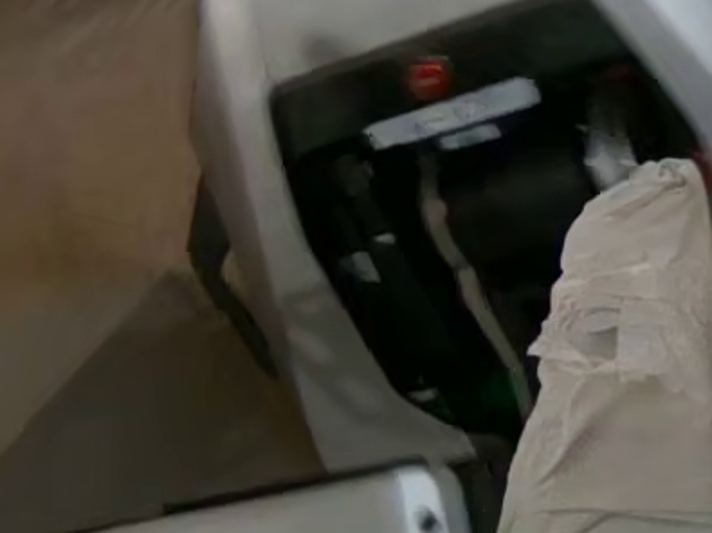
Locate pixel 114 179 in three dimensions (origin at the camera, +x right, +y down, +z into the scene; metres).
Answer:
(-0.250, -0.093, 1.321)

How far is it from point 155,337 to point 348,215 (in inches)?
16.61

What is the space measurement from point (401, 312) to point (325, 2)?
282 millimetres

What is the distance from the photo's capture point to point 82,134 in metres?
1.300

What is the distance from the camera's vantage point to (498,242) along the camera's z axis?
0.921m

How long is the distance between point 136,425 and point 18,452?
115 mm

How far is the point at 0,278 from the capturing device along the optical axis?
1.474 m

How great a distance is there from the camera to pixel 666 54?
73.4 cm

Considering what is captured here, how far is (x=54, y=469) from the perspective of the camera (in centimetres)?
114.3

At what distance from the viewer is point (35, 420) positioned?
1171 millimetres

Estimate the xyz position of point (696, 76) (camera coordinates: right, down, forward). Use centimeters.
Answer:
(22.0, -12.5, 73.6)

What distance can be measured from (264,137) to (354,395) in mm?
239

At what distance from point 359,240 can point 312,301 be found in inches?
2.46

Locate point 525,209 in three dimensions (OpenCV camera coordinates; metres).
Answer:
(0.130, -0.044, 0.896)

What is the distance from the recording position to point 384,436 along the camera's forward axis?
3.308ft

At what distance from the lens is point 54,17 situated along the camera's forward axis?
122.9 cm

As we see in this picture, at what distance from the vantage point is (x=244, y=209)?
37.25 inches

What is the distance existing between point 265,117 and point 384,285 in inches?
6.90
